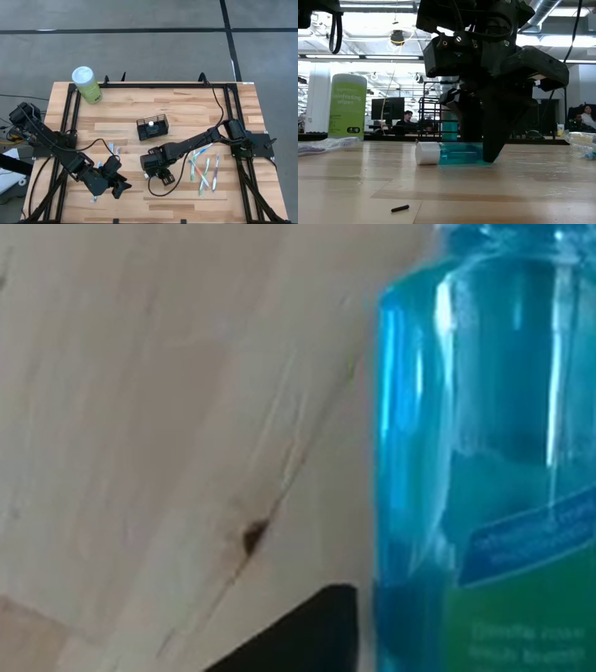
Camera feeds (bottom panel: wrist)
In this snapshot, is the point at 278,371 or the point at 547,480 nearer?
the point at 547,480

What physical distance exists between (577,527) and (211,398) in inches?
2.11

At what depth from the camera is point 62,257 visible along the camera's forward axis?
11.6 centimetres

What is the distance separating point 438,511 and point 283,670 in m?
0.024

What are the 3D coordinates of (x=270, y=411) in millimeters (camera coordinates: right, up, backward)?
(-3, 5, -112)

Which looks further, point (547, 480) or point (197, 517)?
point (197, 517)

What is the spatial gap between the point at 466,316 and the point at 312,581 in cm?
4.6

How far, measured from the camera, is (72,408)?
0.388 feet

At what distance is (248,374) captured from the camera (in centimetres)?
11.2

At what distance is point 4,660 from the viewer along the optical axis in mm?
125

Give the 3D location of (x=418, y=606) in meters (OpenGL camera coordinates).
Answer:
(0.014, -0.018, -0.091)

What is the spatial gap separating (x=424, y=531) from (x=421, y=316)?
0.024 m

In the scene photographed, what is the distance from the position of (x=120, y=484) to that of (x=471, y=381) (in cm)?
5.6

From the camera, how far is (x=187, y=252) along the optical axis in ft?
0.368

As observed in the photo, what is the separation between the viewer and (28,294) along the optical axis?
118 mm

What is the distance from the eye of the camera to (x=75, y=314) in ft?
0.383

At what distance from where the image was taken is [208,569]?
0.382 feet

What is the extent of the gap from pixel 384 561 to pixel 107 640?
4.7cm

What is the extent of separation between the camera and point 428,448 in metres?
0.088

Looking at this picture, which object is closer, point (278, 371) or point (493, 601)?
point (493, 601)

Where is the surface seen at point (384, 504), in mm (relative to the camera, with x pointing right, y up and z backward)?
(11, -7, -95)
